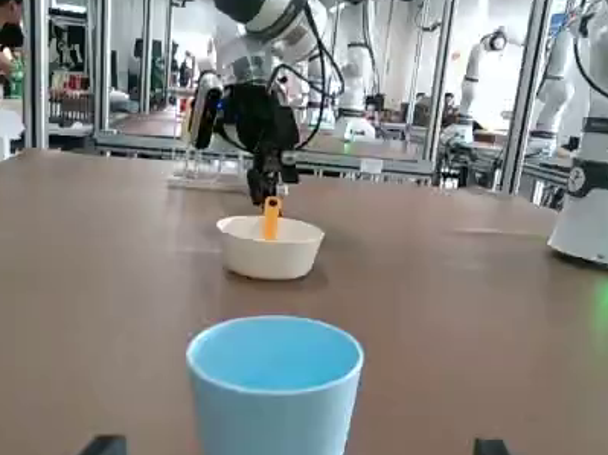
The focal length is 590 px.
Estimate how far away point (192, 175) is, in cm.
120.9
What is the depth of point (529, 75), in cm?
152.7
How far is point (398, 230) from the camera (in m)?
0.953
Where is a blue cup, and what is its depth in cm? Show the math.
Location: (278, 431)
Edges: (197, 431), (348, 431)
Apparent span = 348 - 197 = 151 px
Physical span ≈ 6.4 cm
Distance = focal length · physical span / apparent span = 590 · 6.4 / 151 = 25.0 cm
